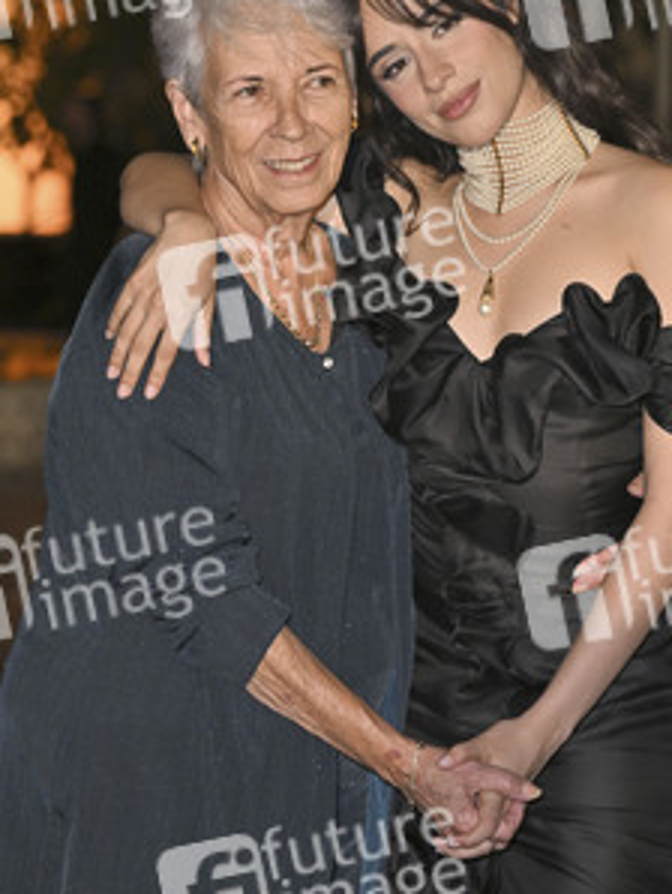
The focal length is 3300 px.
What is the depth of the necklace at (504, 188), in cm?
285.0
